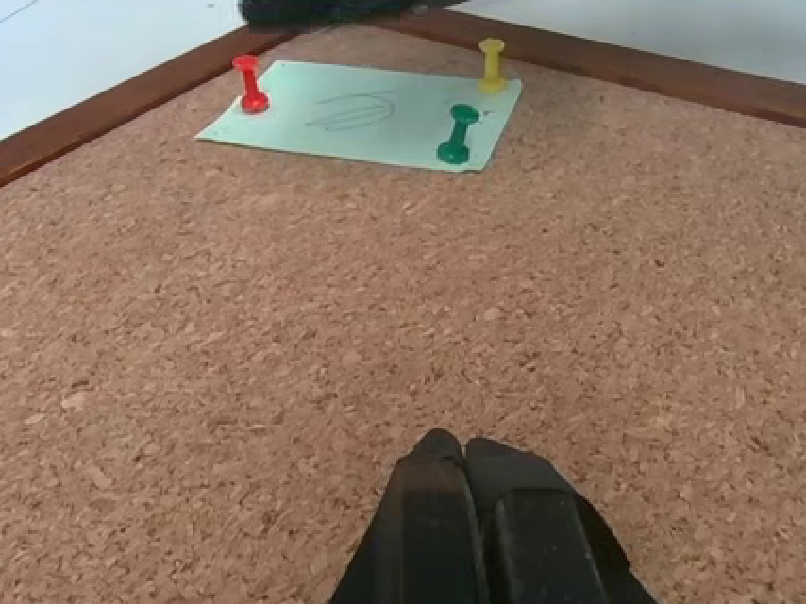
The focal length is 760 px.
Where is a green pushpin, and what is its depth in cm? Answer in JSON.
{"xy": [459, 134], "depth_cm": 17.8}
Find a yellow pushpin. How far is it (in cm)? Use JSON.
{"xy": [493, 63], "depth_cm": 20.2}
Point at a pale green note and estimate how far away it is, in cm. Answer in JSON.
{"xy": [363, 116], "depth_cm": 19.6}
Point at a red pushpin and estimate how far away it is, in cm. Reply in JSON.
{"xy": [251, 82], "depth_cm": 20.0}
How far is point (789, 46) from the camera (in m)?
0.230
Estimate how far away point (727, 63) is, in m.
0.224
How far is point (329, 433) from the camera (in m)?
0.120
